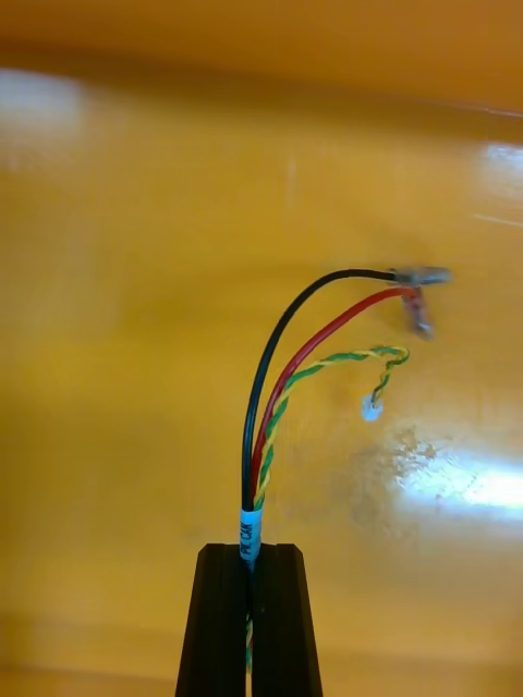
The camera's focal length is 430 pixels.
<question>How much distance separates the camera from point column 390, row 58?</question>
<answer>107 millimeters</answer>
<question>please estimate depth for point column 306, row 694</question>
<answer>68 millimeters</answer>
<question>the camera and point column 194, row 407 less than 300 millimeters apart? Answer yes or no.</question>
<answer>yes</answer>
<question>Work out whether point column 404, row 215 or point column 274, row 542 is the more distant one.</question>
<answer>point column 274, row 542</answer>
<question>How far into the scene is point column 52, row 120, counting from the camera?</question>
<answer>115 millimeters</answer>
<question>Measure point column 390, row 58 to point column 274, row 542, straight line.</question>
<answer>169 millimeters</answer>
<question>Range to point column 449, row 196?</question>
<answer>120 millimeters</answer>
<question>I need the actual distance from point column 449, row 196 to point column 306, row 694, not the on-screen one.</question>
<answer>121 millimeters</answer>
